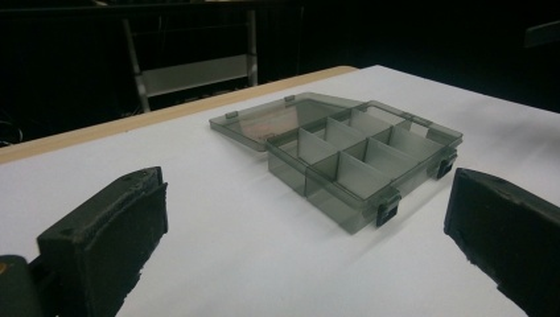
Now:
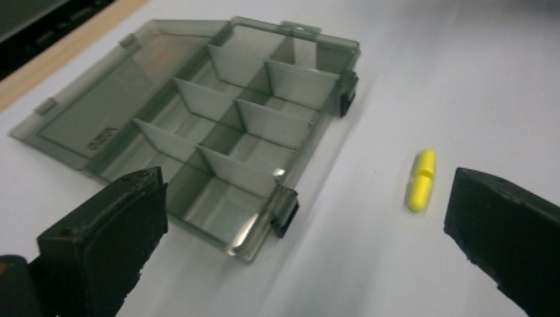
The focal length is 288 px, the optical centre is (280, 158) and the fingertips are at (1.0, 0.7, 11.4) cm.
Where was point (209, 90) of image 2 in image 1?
[351, 129]
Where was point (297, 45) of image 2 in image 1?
[413, 127]
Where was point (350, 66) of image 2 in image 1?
[453, 145]
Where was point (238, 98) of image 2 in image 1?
[370, 137]
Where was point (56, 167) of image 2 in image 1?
[229, 145]
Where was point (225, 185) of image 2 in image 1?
[339, 189]
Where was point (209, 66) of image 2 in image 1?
[346, 122]
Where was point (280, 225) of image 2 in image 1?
[382, 216]
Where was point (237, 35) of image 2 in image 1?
[369, 111]
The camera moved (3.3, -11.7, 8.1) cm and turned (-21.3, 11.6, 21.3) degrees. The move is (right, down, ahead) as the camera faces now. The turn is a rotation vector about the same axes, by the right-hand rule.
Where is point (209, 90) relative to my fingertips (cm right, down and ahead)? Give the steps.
Same point in image 1: (351, 129)
Lens distortion: small
Corrected for the turn = (351, 129) rotated by (21.3, -11.6, -21.3) degrees = (259, -1)
Shift in y = -1 − 90 = -91 px
Pixels from centre = -1 − 158 = -159 px
Depth = (focal length × move down − pixels from centre × move ahead) ÷ shift = (288 × (-11.7) − (-159) × 8.1) ÷ (-91) = (-3369.6 − (-1287.9)) ÷ (-91) = -2081.7 ÷ (-91) = 22.9 cm
Right of the camera = (x − centre x) × depth ÷ focal length = (209 − 280) × 22.9 ÷ 288 = -5.6 cm
Down from the camera = (y − centre y) × depth ÷ focal length = (90 − 158) × 22.9 ÷ 288 = -5.4 cm
Offset = (right, down, depth) − fingertips = (-5.6, -5.4, 22.9) − (1.0, 0.7, 11.4) = (-6.6, -6.1, 11.5) cm
Is that point where the fingertips would close? no
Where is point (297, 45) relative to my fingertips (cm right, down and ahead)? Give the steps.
Same point in image 1: (413, 127)
Lens distortion: small
Corrected for the turn = (413, 127) rotated by (21.3, -11.6, -21.3) degrees = (320, -25)
Shift in y = -25 − 45 = -70 px
Pixels from centre = -25 − 158 = -183 px
Depth = (focal length × move down − pixels from centre × move ahead) ÷ shift = (288 × (-11.7) − (-183) × 8.1) ÷ (-70) = (-3369.6 − (-1482.3)) ÷ (-70) = -1887.3 ÷ (-70) = 27.0 cm
Right of the camera ≈ 1.7 cm
Down from the camera ≈ -10.7 cm
Offset = (right, down, depth) − fingertips = (1.7, -10.7, 27.0) − (1.0, 0.7, 11.4) = (0.7, -11.4, 15.6) cm
Is that point where the fingertips would close? no
